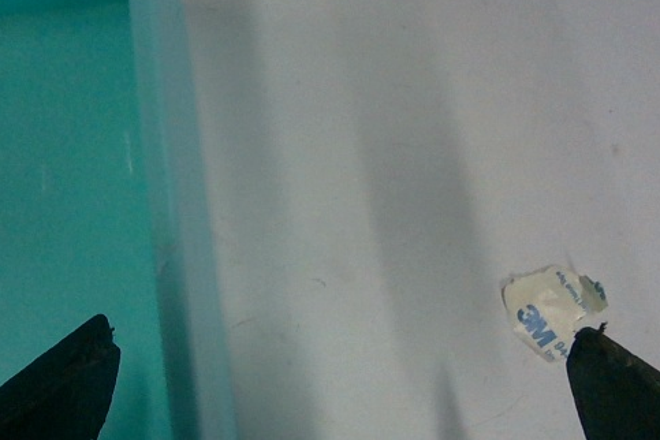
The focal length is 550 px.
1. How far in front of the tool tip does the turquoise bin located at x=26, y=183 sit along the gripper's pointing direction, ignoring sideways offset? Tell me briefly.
Something like 7.9 cm.
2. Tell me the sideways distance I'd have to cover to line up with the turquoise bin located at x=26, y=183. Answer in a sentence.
It's 9.7 cm to the left.
